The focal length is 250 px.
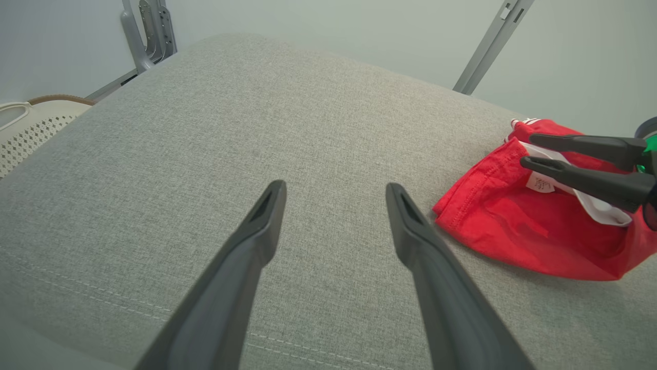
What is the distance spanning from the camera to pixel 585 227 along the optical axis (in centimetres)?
22.8

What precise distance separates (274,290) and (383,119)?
0.242 metres

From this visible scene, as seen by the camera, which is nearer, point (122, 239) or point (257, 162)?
point (122, 239)

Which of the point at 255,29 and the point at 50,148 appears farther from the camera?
the point at 255,29

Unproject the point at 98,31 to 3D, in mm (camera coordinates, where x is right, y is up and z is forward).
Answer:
(-576, 363, 592)

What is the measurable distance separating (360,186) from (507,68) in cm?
73.6

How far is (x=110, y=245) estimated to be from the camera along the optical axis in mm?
182

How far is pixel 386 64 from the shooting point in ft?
2.460

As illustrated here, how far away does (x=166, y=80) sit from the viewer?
12.29 inches

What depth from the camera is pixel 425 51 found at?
0.704 m

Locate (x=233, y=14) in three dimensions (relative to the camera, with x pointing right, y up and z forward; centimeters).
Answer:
(-28.1, 48.4, 73.1)

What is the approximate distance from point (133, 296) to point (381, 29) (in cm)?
77.1

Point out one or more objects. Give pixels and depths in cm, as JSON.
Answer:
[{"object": "crumpled red garment", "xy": [513, 230], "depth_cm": 22.8}]

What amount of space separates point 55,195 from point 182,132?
11.3 centimetres

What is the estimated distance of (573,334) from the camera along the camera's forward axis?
0.204 meters

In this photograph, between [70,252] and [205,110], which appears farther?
[205,110]

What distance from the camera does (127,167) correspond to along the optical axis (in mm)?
217

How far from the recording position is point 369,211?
0.235 metres
